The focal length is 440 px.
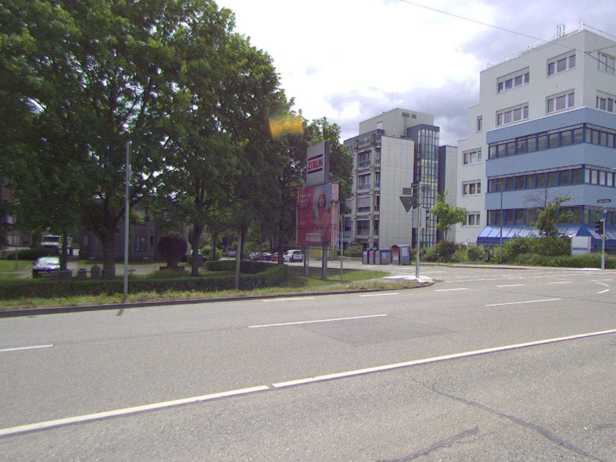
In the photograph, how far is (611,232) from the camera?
41114 millimetres

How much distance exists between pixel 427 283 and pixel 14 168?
14.0 m

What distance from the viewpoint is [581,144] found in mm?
40397

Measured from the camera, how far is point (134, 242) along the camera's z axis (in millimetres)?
48714

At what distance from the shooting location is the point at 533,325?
7.64 m

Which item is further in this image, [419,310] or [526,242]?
[526,242]

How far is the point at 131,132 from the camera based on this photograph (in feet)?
56.8

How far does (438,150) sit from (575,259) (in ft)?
148

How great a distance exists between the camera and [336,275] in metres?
22.0

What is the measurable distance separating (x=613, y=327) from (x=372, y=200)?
60842mm

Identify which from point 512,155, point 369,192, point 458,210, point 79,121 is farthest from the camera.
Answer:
point 369,192

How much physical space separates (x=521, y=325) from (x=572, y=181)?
4000 cm

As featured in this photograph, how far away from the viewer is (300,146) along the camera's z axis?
27.8 meters

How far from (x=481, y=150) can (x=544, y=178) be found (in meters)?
9.76

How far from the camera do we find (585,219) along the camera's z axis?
41024 mm

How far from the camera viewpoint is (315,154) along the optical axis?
917 inches

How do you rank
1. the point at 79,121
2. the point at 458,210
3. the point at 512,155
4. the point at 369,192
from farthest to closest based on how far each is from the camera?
the point at 369,192 → the point at 512,155 → the point at 458,210 → the point at 79,121

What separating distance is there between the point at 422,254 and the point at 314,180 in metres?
25.0

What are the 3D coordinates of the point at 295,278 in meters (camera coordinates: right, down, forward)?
(-0.57, 2.19, 21.47)

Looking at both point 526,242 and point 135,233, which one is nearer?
point 526,242

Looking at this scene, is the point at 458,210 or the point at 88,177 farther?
the point at 458,210

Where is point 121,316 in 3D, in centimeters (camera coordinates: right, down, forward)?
(-358, 158, 867)

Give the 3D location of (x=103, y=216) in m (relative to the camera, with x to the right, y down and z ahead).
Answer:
(-9.67, -0.64, 21.43)
